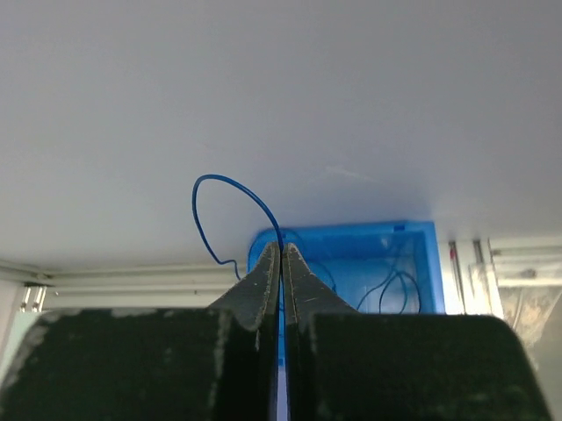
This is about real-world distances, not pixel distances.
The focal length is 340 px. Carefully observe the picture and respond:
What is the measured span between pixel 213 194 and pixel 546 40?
25.5cm

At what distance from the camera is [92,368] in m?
0.03

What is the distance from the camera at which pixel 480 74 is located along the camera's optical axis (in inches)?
6.82

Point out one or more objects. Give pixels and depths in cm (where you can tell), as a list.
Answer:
- thin blue cable (219, 177)
- blue bin (351, 237): 39.1 cm

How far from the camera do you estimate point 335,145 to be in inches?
9.30

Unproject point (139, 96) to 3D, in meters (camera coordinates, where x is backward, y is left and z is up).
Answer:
(-0.193, 0.083, 0.066)

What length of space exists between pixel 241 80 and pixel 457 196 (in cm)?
22.9

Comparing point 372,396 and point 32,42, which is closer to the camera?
point 372,396

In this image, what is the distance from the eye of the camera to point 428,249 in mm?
355

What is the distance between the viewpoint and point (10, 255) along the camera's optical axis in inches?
22.50

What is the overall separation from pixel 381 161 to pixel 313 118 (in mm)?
74

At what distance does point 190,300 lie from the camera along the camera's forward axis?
0.55 metres

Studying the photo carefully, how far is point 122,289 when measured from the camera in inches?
23.45

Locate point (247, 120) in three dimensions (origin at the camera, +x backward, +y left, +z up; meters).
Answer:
(-0.212, 0.023, 0.057)

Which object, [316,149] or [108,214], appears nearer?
[316,149]

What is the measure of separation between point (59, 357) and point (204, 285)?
545 mm

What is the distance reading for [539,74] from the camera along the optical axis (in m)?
0.17

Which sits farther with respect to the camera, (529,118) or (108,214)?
(108,214)
